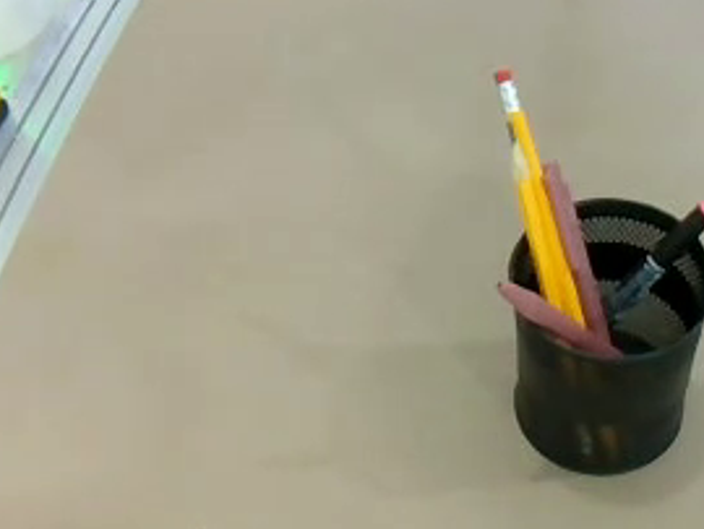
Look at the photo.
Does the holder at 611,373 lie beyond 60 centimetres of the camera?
no
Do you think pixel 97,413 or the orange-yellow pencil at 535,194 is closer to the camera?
the orange-yellow pencil at 535,194
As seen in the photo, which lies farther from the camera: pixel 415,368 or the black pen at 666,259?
pixel 415,368
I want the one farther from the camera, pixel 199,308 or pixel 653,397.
pixel 199,308
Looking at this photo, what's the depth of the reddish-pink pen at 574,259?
approximately 36.1 centimetres
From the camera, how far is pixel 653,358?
approximately 34.3 centimetres
